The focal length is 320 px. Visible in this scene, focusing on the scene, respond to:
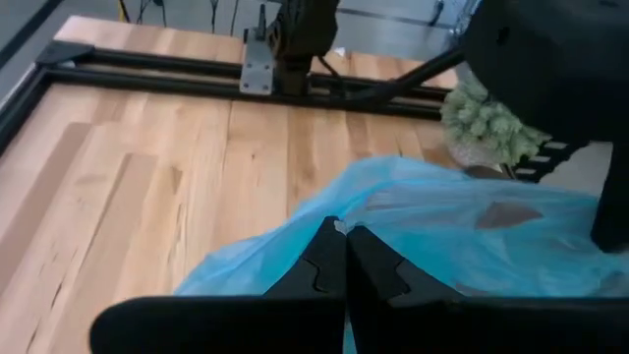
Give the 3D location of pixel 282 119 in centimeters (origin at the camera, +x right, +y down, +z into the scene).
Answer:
(-5.6, -9.8, 51.9)

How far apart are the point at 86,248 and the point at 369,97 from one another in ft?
1.468

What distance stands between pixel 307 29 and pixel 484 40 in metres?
0.357

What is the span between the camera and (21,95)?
17.32 inches

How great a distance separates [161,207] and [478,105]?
443mm

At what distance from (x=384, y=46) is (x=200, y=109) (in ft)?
6.240

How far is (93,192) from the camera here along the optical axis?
15.34 inches

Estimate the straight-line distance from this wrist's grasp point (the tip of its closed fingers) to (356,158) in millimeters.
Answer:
396

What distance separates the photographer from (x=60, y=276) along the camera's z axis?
328mm

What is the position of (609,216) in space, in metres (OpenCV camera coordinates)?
(0.135, 0.017, 0.146)

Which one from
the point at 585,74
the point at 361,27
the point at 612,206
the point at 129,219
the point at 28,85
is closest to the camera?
the point at 585,74

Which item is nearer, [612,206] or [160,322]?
[160,322]

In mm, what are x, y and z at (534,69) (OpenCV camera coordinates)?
(58, -29, 84)

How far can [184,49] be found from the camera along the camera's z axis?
583mm

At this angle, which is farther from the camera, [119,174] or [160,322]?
[119,174]

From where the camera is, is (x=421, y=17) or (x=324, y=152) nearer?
(x=324, y=152)

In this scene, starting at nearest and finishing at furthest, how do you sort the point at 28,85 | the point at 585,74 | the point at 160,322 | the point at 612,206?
the point at 160,322 < the point at 585,74 < the point at 612,206 < the point at 28,85

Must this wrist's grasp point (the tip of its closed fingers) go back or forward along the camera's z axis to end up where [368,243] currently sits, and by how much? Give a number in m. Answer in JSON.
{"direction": "back", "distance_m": 0.025}

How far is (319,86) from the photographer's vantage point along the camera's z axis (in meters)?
0.562

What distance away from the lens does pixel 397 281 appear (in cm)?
6.4

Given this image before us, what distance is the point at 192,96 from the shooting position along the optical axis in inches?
20.24

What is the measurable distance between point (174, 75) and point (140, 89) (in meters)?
0.064

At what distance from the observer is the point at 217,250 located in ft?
1.226

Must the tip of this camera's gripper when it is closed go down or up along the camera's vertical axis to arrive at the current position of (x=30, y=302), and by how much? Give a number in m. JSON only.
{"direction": "down", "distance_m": 0.102}

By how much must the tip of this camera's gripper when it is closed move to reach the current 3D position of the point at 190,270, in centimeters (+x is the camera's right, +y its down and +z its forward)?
(-15.2, 8.3, 24.5)

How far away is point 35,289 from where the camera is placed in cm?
31.7
